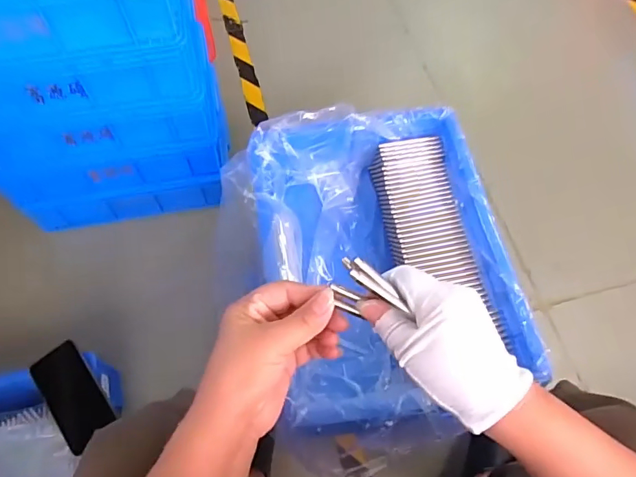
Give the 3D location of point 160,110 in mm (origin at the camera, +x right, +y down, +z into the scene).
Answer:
(-244, -198, 718)

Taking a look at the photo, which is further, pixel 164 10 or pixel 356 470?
pixel 356 470

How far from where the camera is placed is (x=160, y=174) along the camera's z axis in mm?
849

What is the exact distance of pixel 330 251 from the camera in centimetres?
70.2

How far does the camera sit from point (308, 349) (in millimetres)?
380

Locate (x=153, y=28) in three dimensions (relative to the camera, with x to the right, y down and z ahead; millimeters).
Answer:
(-210, -267, 593)

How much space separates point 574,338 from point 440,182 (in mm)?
416

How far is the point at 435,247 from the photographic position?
2.166 ft

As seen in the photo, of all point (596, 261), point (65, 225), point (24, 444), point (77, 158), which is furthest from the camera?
point (596, 261)

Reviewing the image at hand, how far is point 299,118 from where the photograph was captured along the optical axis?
673mm

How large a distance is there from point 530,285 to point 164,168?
2.360ft

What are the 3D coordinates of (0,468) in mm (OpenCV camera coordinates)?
(-427, 309, 609)

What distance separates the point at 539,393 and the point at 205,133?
0.646 m

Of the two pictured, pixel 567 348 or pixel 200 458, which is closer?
pixel 200 458

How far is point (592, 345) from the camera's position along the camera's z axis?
2.741 ft

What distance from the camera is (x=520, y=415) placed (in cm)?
29.2

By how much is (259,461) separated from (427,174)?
1.721 ft

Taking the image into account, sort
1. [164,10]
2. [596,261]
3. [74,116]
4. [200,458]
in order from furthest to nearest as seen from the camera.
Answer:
1. [596,261]
2. [74,116]
3. [164,10]
4. [200,458]

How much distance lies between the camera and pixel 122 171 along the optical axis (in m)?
0.824

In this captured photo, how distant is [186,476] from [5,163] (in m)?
0.664

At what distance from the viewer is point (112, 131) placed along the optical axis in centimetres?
73.9

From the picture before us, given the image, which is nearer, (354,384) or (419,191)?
(354,384)

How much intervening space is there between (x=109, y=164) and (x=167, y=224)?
0.170 meters
